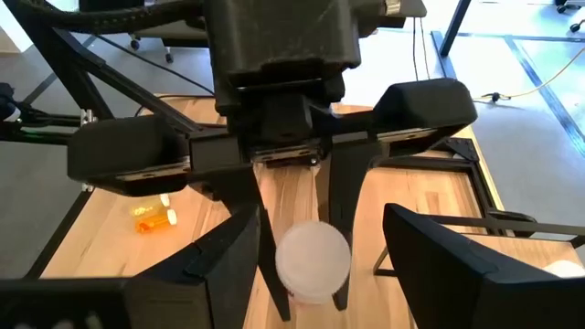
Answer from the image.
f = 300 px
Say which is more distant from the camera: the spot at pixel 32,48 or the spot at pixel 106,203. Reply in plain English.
Looking at the spot at pixel 32,48 and the spot at pixel 106,203, the one further back is the spot at pixel 32,48.
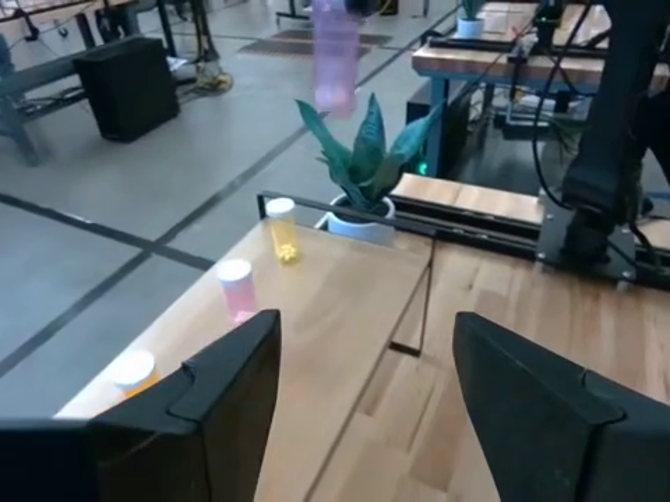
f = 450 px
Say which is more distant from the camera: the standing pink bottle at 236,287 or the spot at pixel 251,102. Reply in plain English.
Looking at the standing pink bottle at 236,287 and the spot at pixel 251,102, the one further back is the spot at pixel 251,102.
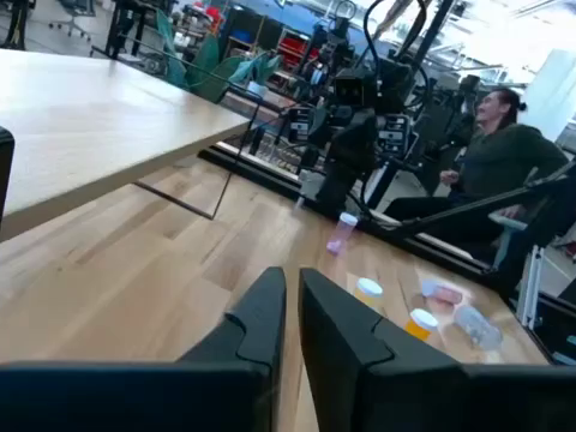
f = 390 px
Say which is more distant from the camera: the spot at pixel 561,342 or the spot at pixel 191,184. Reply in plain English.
Looking at the spot at pixel 561,342 and the spot at pixel 191,184, the one further back is the spot at pixel 561,342.
